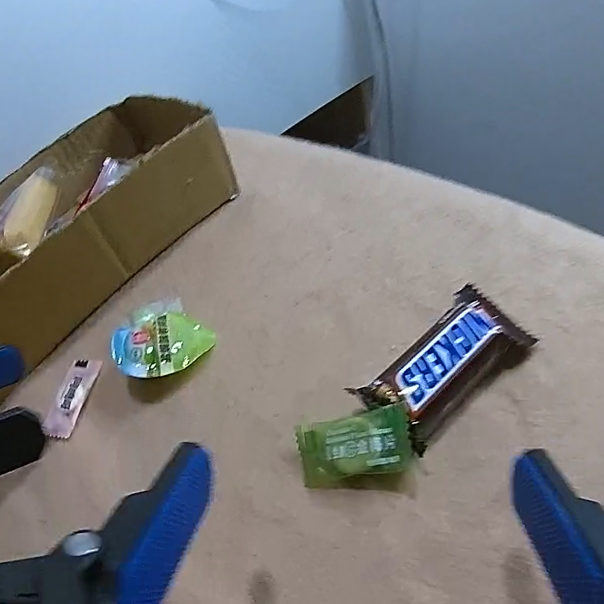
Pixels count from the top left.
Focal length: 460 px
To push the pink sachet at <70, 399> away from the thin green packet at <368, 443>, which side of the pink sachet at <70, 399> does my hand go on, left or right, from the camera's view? right
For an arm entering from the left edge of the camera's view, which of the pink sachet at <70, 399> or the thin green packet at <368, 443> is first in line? the pink sachet
